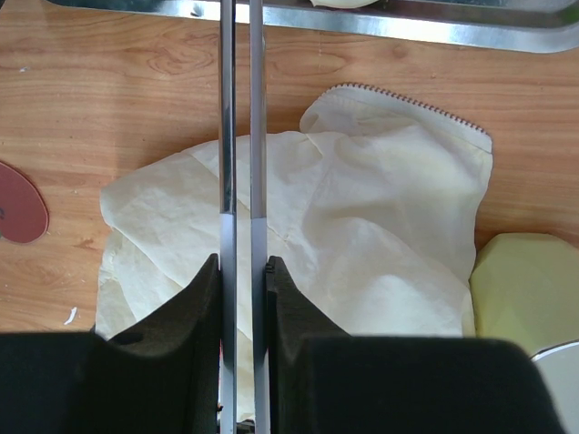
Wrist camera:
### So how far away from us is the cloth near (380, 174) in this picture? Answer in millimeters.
225 millimeters

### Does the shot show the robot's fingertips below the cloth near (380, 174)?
yes

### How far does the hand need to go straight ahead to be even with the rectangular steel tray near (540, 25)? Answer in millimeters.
131 millimeters

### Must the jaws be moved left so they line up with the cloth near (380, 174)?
no

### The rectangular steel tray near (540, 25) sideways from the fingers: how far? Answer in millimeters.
right by 153 millimeters

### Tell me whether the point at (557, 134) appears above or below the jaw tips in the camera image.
above

